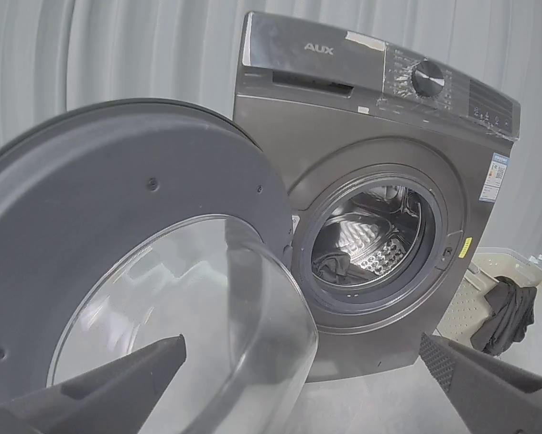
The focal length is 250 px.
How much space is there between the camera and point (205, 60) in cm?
76.3

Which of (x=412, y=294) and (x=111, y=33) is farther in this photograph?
(x=111, y=33)

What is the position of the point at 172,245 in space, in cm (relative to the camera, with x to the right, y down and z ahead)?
(-7.3, 2.1, 17.9)

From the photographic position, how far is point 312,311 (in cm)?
52.4

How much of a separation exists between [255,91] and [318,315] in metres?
0.463

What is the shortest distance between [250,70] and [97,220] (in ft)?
0.960

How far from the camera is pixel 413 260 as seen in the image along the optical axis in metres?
0.547

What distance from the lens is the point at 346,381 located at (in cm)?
65.9

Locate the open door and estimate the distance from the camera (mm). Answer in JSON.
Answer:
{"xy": [106, 268], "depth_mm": 135}

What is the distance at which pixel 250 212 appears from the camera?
0.866ft

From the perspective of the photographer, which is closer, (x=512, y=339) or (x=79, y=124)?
(x=79, y=124)

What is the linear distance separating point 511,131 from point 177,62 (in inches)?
38.57

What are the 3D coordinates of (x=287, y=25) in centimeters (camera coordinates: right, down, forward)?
(1.8, -27.3, 29.9)

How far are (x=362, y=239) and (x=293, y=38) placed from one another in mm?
661

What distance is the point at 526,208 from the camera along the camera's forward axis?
3.792ft

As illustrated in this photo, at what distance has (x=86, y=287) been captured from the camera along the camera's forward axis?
125 mm

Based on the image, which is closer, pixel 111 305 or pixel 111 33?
pixel 111 305

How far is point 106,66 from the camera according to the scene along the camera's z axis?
2.275ft
